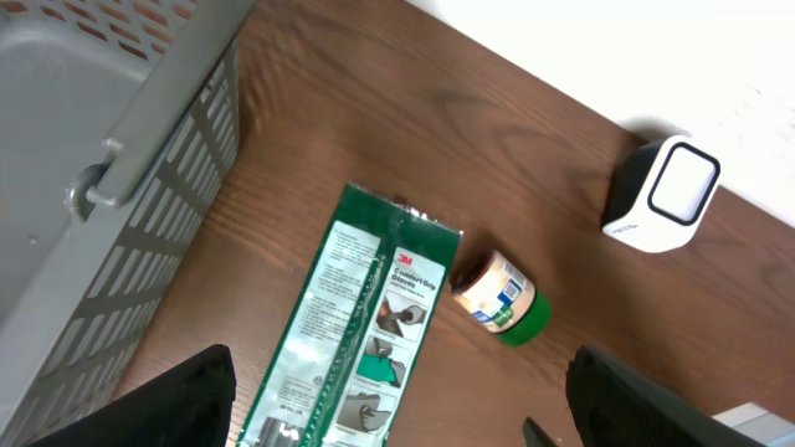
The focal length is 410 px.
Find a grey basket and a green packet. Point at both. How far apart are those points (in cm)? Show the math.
Grey basket: pixel (126, 62), depth ≈ 37.2 cm
Green packet: pixel (343, 361), depth ≈ 39.4 cm
Gap across the image ≈ 34.9 cm
Depth gap = 39.4 - 37.2 = 2.2 cm
Distance = sqrt(gap across the image^2 + depth gap^2) = sqrt(34.9^2 + 2.2^2) = 35.0 cm
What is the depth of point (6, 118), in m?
0.348
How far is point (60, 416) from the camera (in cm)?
22.4
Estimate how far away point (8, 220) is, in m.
0.339
